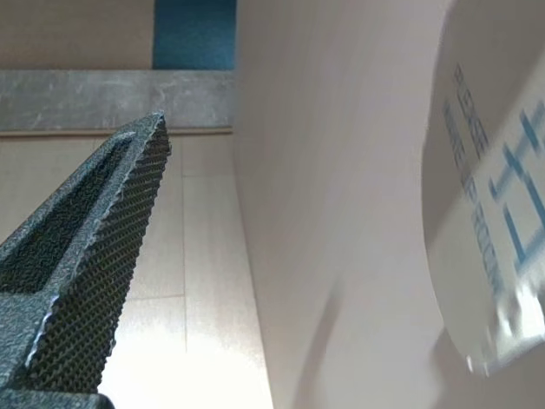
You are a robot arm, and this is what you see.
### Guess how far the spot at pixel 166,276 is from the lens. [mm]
Around 1130 mm.

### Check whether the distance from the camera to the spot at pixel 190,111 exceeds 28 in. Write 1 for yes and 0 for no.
1

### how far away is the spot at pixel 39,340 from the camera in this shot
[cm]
Roughly 7.1 cm from the viewpoint.

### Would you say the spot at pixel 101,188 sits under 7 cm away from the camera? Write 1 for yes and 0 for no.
0

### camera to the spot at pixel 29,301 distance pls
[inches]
The depth is 2.9 in.

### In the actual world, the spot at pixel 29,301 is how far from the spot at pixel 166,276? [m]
It comes to 1.077 m.

